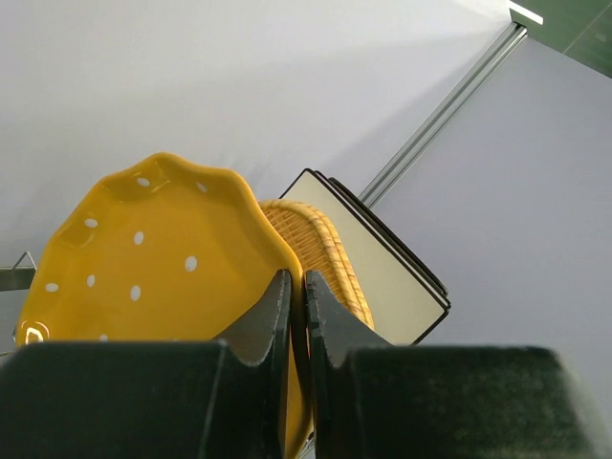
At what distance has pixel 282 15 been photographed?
0.397m

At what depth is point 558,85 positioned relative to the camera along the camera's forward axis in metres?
0.663

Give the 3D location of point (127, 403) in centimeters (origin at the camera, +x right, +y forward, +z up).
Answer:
(-1.5, 3.1, -1.4)

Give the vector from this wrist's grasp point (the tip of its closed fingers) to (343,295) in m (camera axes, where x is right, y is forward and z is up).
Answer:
(0.035, 0.194, -0.038)

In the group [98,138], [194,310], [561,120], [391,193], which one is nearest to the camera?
[194,310]

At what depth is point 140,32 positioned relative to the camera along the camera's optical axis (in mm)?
323

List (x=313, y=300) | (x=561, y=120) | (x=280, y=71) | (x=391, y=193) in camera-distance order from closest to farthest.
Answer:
(x=313, y=300)
(x=280, y=71)
(x=561, y=120)
(x=391, y=193)

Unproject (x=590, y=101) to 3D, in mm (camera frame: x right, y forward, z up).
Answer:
(488, 635, 226)

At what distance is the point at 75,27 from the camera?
292 millimetres

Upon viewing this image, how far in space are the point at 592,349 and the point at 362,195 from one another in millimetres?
492

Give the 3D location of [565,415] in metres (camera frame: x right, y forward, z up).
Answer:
(0.021, 0.030, -0.015)

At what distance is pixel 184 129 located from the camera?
1.387 ft

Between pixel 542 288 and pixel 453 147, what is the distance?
0.311 meters

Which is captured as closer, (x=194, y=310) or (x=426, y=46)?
(x=194, y=310)

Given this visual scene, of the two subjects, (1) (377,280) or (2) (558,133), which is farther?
(2) (558,133)

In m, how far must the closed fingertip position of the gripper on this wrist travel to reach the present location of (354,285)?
0.210

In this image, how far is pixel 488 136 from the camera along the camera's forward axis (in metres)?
0.718

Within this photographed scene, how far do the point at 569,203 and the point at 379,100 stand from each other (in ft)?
1.232

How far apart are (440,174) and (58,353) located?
79.3cm

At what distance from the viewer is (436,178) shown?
2.501 ft

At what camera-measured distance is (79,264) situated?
218mm

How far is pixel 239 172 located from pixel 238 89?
0.429 feet

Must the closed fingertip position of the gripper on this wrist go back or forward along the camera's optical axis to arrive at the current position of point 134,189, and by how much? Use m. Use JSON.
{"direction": "forward", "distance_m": 0.059}

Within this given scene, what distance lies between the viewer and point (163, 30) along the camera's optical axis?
1.097 ft

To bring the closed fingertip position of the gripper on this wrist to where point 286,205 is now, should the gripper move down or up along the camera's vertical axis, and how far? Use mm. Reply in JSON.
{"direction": "up", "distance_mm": 47}

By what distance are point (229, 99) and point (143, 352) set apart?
43.9cm

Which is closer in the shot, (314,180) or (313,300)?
(313,300)
